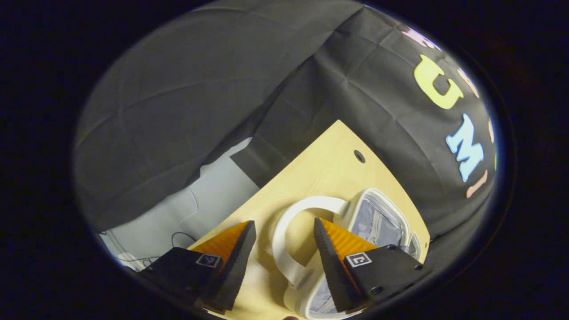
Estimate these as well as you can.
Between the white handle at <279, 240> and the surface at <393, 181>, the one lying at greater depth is the surface at <393, 181>.
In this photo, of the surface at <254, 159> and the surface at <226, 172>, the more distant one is the surface at <254, 159>.
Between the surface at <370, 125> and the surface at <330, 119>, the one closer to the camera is the surface at <370, 125>.
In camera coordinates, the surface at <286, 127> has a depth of 43.0 inches.
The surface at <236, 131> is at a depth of 37.8 inches.
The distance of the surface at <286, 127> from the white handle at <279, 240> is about 40.5 inches.
